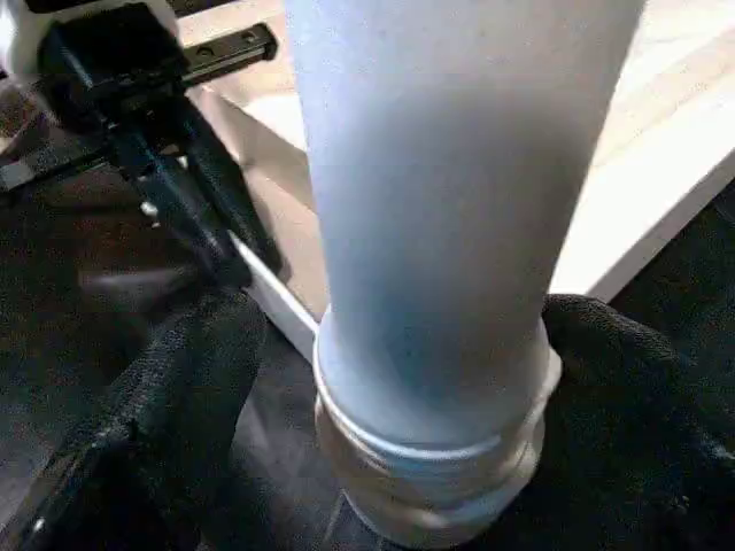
<question>I'd like the distance from the camera to the point at (24,243). Tell me briefly.</question>
<answer>19.7 centimeters.</answer>
<question>Which is farther from the spot the photo was taken from, the point at (138,248) or the point at (79,408)? Tell me briefly.</question>
<answer>It would be the point at (138,248).</answer>
<question>Estimate how far from the lens the point at (114,232) is. Tell me briefly.</question>
<answer>Its depth is about 20.4 centimeters.</answer>
<question>Which of the two, the point at (146,70) or the point at (139,230), is further from the camera? Tell me briefly.</question>
<answer>The farther one is the point at (139,230).</answer>
<question>please estimate depth for the point at (93,196)
Tell me briefly.</question>
<answer>The point at (93,196) sits about 22.0 centimeters away.</answer>
